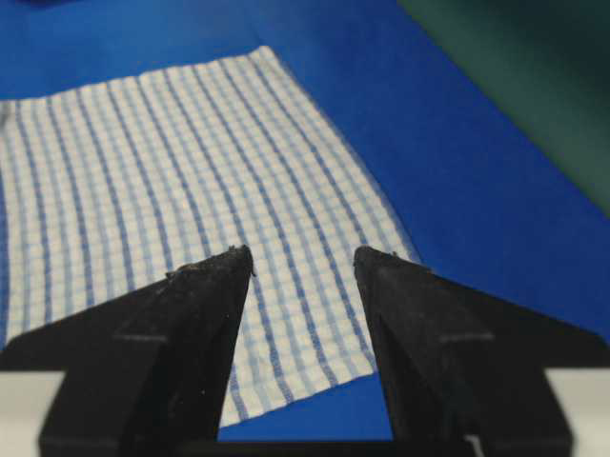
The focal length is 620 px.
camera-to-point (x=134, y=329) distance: 0.089 m
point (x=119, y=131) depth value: 0.513 m
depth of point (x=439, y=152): 0.493 m
